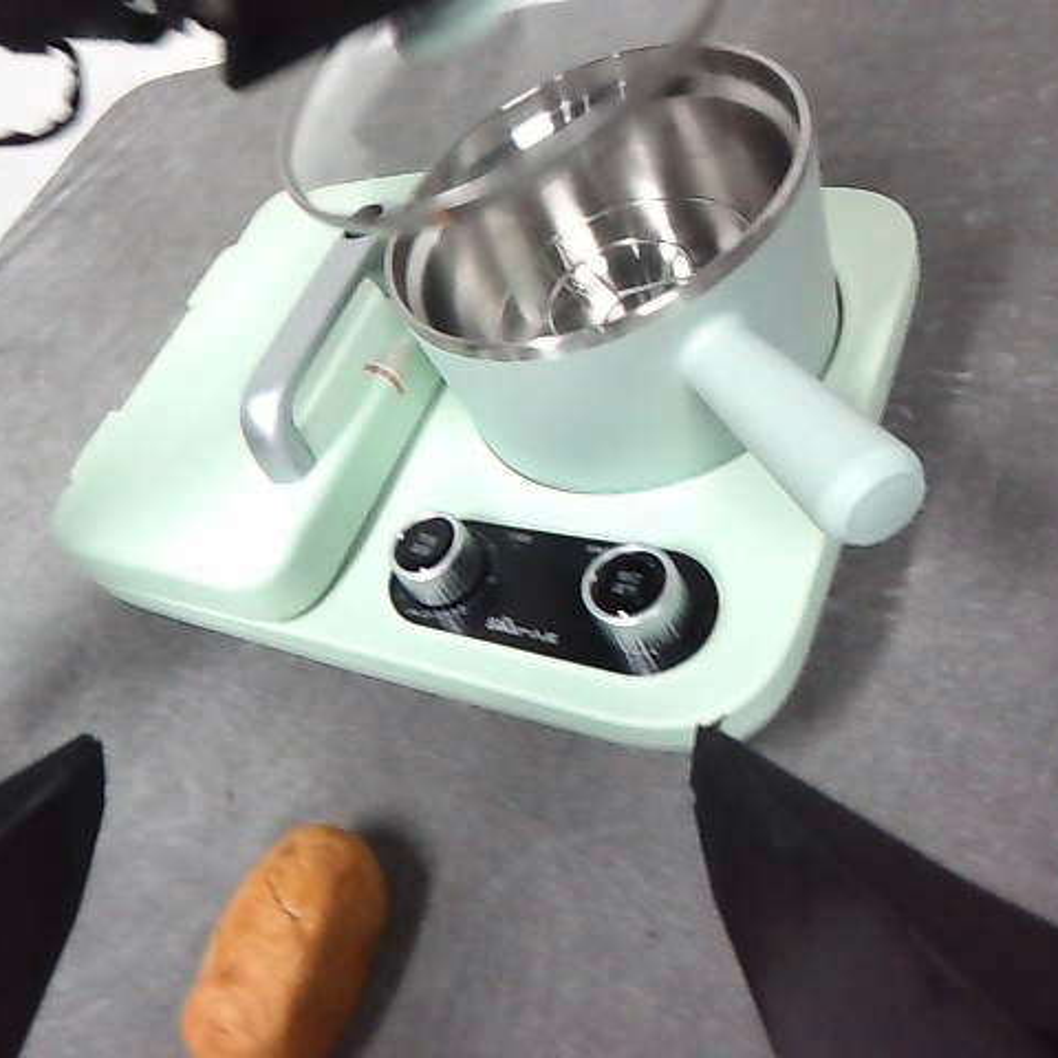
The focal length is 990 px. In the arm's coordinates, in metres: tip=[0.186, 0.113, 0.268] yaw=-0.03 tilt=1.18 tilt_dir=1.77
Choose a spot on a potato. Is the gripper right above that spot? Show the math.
Potato: at (287, 973)
Where the gripper would land: below the picture
Error right in the picture ≈ -0.149 m
Error up in the picture ≈ 0.060 m
Picture right, in the arm's axes = (cos(yaw), sin(yaw)) = (cos(-0.03), sin(-0.03)) = (1.000, -0.030)
Picture up, in the arm's axes = (-sin(yaw), cos(yaw)) = (0.030, 1.000)
Move = error right * picture right + error up * picture up = -0.149 * (1.000, -0.030) + 0.060 * (0.030, 1.000) = (-0.147, 0.064) m
New position = tip + move = (0.186, 0.113) + (-0.147, 0.064) = (0.039, 0.177) m
Distance to move = sqrt((-0.147)^2 + 0.064^2) = 0.160 m
Lined up (within 0.02 m)? 0.160 >= 0.02, so no
